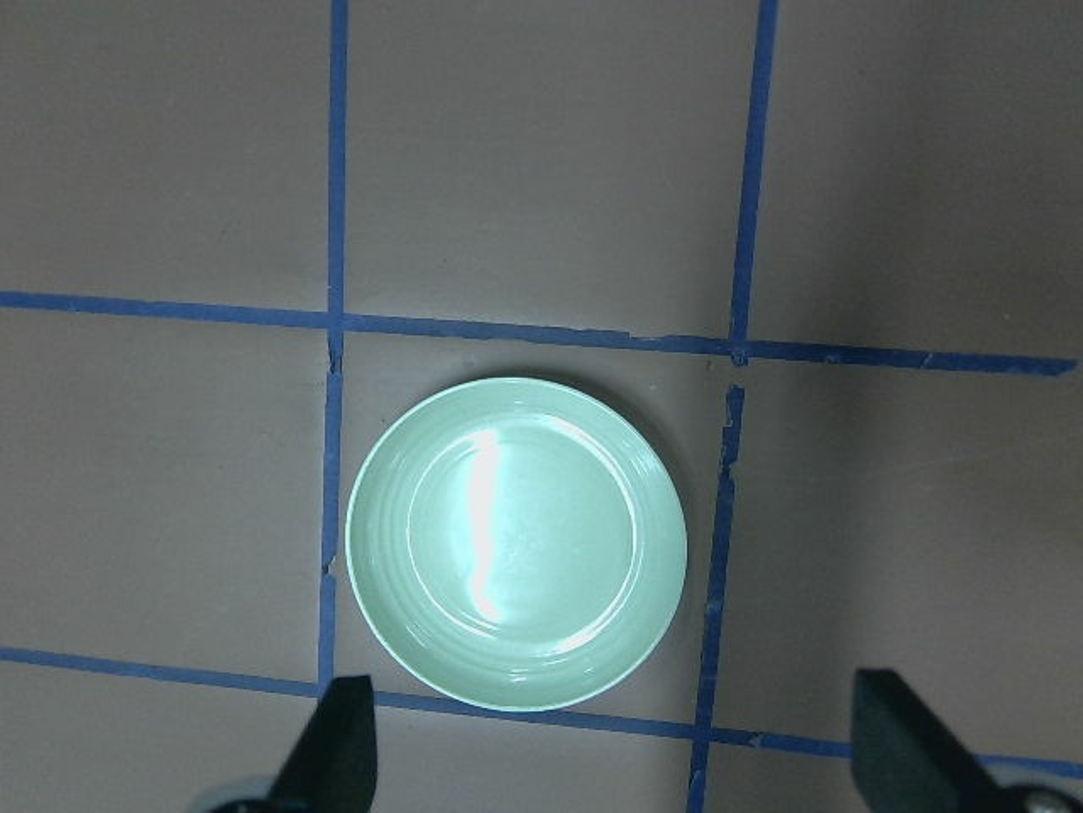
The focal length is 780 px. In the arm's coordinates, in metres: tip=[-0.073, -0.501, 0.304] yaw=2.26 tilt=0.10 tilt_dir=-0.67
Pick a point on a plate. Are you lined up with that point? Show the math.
Plate: at (508, 542)
Going straight down, the gripper lands at: (620, 440)
Gap right in the picture: about -0.068 m
Gap up in the picture: about -0.066 m
Picture right, in the arm's axes = (cos(yaw), sin(yaw)) = (cos(2.26), sin(2.26)) = (-0.636, 0.772)
Picture up, in the arm's axes = (-sin(yaw), cos(yaw)) = (-0.772, -0.636)
Move = gap right * picture right + gap up * picture up = -0.068 * (-0.636, 0.772) + (-0.066) * (-0.772, -0.636) = (0.094, -0.011) m
Goal = tip + move = (-0.073, -0.501) + (0.094, -0.011) = (0.021, -0.512) m
Length of the move = sqrt(0.094^2 + (-0.011)^2) = 0.095 m
Lined up (within 0.02 m)? 0.095 >= 0.02, so no
